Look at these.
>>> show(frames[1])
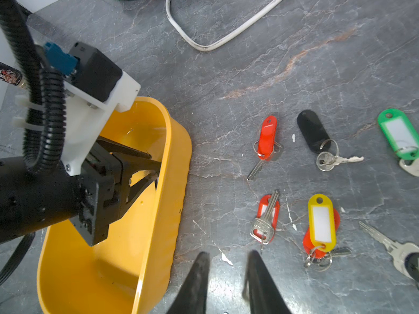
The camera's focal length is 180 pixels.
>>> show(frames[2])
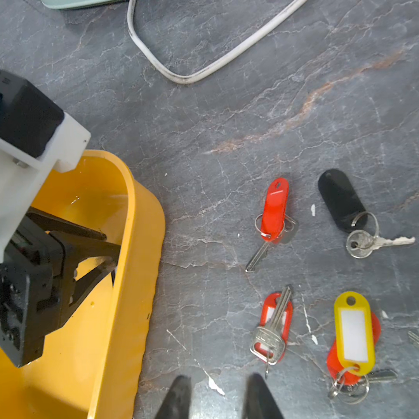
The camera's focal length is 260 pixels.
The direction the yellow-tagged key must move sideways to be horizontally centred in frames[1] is left.
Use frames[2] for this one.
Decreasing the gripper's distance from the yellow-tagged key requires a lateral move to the right.
